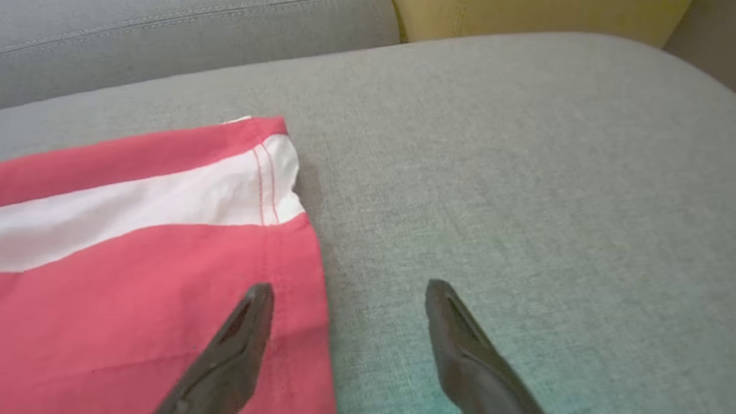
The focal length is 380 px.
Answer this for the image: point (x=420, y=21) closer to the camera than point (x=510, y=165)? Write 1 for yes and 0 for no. 0
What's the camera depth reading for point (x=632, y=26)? 453 mm
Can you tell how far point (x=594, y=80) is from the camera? 217 mm
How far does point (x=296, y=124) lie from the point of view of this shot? 190 mm
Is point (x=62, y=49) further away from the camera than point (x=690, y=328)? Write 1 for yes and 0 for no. 1
